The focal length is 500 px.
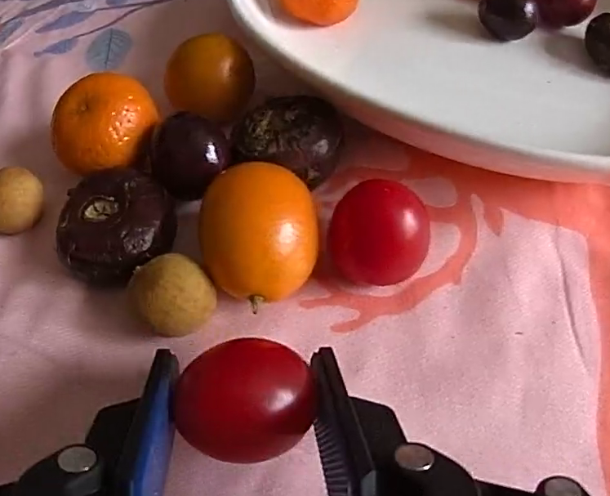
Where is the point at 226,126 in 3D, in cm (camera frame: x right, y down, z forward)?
(-3.0, -4.7, 18.9)

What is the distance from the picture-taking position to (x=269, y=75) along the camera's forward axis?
0.213 meters

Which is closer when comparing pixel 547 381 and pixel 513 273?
pixel 547 381

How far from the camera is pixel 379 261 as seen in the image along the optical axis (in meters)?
0.140

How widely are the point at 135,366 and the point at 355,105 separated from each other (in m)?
0.105

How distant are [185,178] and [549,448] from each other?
0.138 metres

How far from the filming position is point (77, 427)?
0.125 m

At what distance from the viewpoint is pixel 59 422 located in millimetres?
125

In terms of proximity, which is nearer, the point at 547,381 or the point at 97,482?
the point at 97,482

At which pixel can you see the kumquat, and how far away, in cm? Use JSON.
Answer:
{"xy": [260, 230], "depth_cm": 13.3}

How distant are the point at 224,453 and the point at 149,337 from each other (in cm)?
5.3

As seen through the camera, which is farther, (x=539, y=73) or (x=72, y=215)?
(x=539, y=73)

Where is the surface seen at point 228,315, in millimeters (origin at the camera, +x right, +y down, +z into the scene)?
(-23, 20, 148)

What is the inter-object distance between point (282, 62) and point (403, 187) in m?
0.063

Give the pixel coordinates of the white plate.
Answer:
[419, 113]

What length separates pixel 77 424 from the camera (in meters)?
0.126

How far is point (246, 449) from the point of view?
0.101 metres

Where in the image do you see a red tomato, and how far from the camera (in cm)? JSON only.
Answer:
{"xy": [244, 400], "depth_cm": 10.0}

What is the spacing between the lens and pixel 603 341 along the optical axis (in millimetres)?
140

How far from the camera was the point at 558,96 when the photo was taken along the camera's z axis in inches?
7.85
